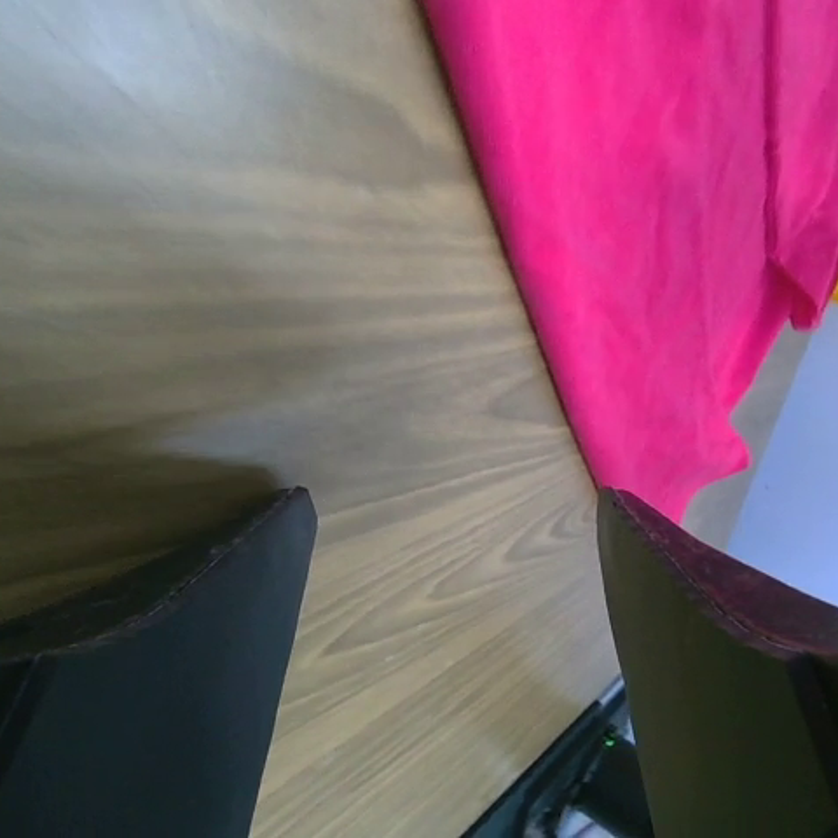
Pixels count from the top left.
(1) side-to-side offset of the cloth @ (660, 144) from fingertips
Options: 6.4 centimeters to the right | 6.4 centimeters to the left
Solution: 6.4 centimeters to the right
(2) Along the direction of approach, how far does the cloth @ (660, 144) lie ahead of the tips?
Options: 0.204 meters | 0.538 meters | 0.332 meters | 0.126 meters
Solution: 0.126 meters
